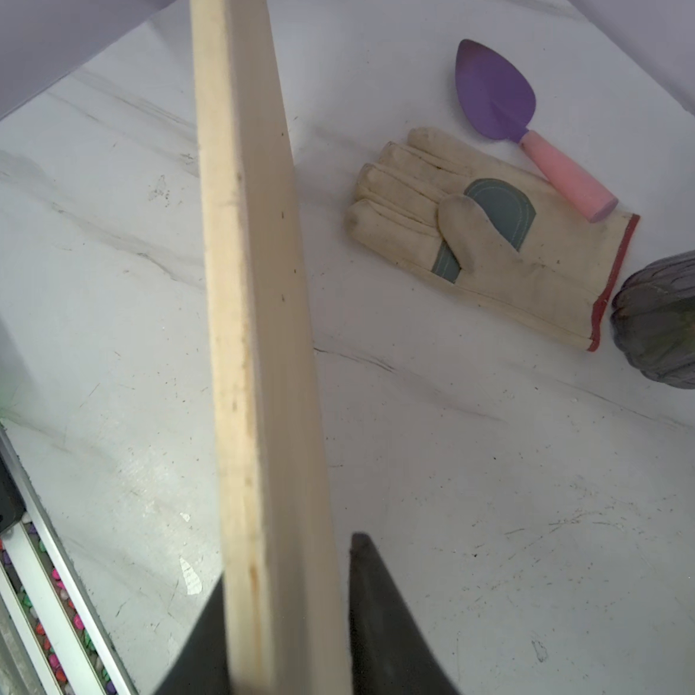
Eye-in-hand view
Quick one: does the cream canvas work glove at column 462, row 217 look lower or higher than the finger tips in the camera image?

higher

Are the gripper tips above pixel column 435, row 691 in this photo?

yes

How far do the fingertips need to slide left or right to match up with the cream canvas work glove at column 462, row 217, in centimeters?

14.6 centimeters right

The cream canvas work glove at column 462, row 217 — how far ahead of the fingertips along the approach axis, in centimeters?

~30.9 centimeters

